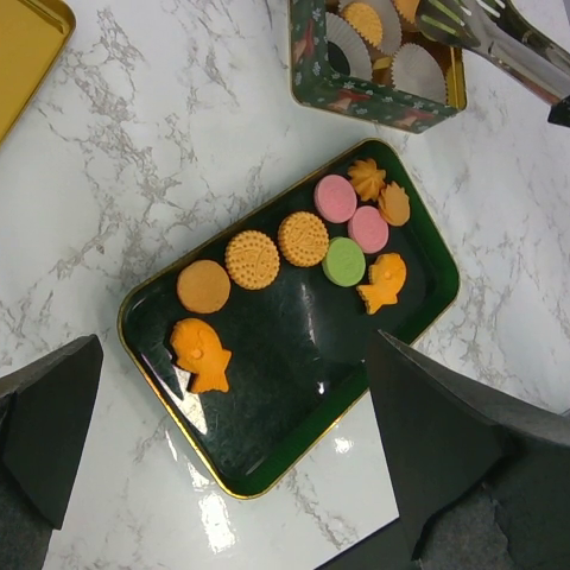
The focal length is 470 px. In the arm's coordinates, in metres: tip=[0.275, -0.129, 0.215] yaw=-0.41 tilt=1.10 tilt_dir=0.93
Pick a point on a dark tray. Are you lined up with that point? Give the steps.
Dark tray: at (296, 335)
Where the gripper would land, going straight down: (117, 357)
Gap right in the image ≈ 0.150 m
Gap up in the image ≈ 0.019 m
Image right, in the arm's axes = (cos(yaw), sin(yaw)) = (cos(-0.41), sin(-0.41)) = (0.917, -0.399)
Image up, in the arm's axes = (-sin(yaw), cos(yaw)) = (0.399, 0.917)
Move = gap right × image right + gap up × image up = 0.150 × (0.917, -0.399) + 0.019 × (0.399, 0.917) = (0.145, -0.042) m
Goal = tip + move = (0.275, -0.129) + (0.145, -0.042) = (0.420, -0.171) m
Distance to move = √(0.145² + (-0.042)²) = 0.151 m
Lined up (within 0.02 m)? 0.151 ≥ 0.02, so no
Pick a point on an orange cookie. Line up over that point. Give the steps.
Orange cookie: at (304, 240)
Where the gripper would land, going straight down: (117, 357)
Gap right in the image ≈ 0.151 m
Gap up in the image ≈ 0.099 m
Image right, in the arm's axes = (cos(yaw), sin(yaw)) = (cos(-0.41), sin(-0.41)) = (0.917, -0.399)
Image up, in the arm's axes = (-sin(yaw), cos(yaw)) = (0.399, 0.917)
Move = gap right × image right + gap up × image up = 0.151 × (0.917, -0.399) + 0.099 × (0.399, 0.917) = (0.178, 0.031) m
Goal = tip + move = (0.275, -0.129) + (0.178, 0.031) = (0.453, -0.098) m
Distance to move = √(0.178² + 0.031²) = 0.181 m
Already lined up (within 0.02 m)? 0.181 ≥ 0.02, so no
